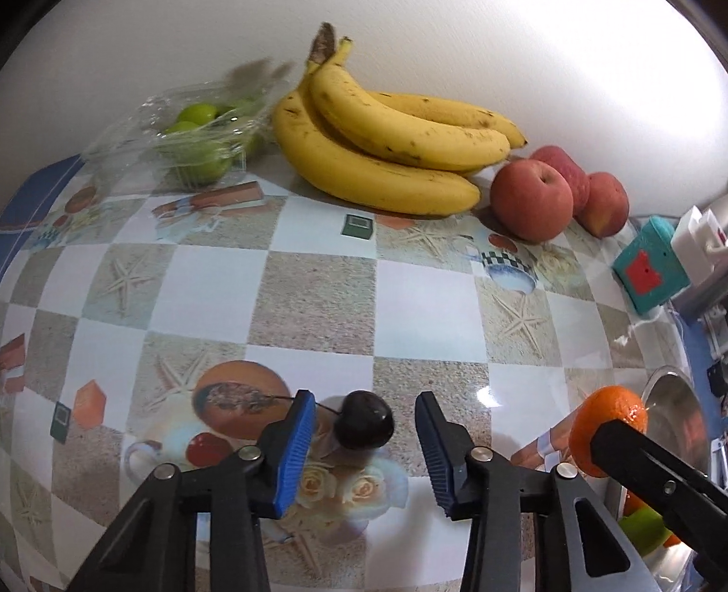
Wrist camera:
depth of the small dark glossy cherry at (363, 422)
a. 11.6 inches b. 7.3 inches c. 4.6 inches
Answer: c
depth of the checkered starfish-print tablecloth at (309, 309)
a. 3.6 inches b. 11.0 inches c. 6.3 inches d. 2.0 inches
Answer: c
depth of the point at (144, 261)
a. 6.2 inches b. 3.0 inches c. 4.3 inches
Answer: a
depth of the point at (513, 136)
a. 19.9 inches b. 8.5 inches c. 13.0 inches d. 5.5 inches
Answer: b
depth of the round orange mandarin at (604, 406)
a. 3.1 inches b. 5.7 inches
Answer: a
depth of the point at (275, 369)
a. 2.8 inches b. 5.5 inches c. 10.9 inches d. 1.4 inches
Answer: b
